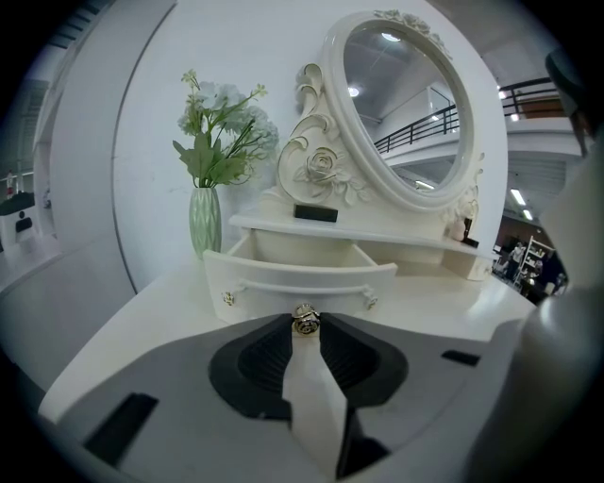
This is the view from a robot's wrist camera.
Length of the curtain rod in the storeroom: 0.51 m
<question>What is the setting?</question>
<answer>It is a white dressing table with an ornate mirror, in a large indoor space.</answer>
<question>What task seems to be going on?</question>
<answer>The gripper seems to be opening or closing a small drawer by its knob.</answer>
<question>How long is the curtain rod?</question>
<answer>The curtain rod is 0.51 m long.</answer>
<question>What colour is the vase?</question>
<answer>The vase is light green.</answer>
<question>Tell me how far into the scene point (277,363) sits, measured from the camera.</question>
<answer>~3.0 inches.</answer>
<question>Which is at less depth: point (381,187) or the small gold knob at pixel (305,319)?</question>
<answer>The small gold knob at pixel (305,319).</answer>
